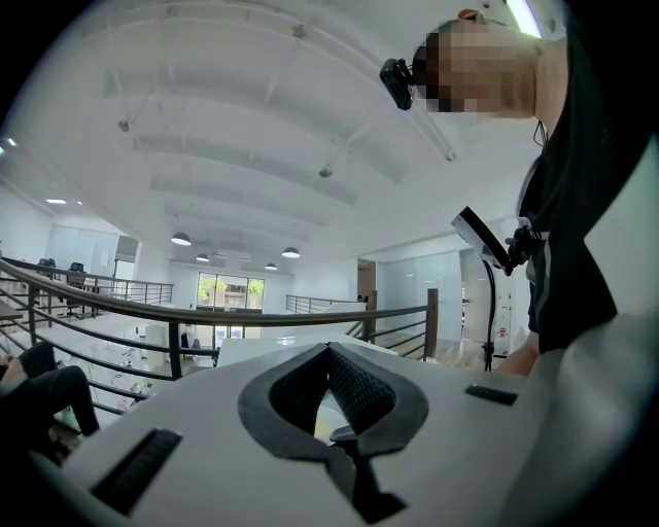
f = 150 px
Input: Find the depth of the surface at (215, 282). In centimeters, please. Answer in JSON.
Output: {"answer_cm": 589.4}
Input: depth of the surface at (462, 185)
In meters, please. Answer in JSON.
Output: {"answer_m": 2.015}
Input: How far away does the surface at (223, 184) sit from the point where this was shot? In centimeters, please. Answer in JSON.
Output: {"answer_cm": 342.7}
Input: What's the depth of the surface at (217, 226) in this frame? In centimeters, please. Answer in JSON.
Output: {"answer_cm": 517.3}
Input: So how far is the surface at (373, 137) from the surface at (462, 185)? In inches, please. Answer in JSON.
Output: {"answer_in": 69.8}
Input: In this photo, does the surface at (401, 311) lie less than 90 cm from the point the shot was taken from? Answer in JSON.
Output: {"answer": false}
